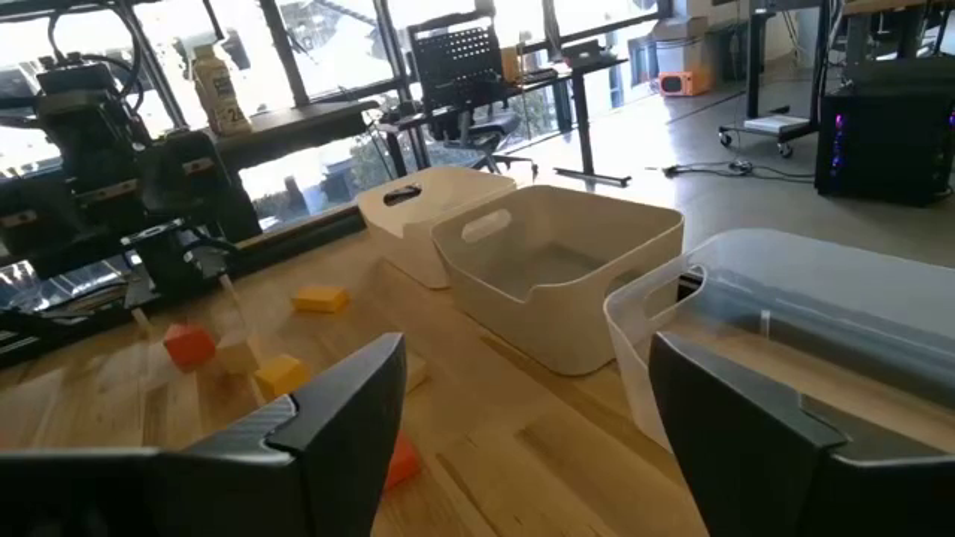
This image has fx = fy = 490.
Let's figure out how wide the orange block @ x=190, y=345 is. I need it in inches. About 1.6 in.
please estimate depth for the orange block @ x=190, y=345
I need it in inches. About 19.0 in.
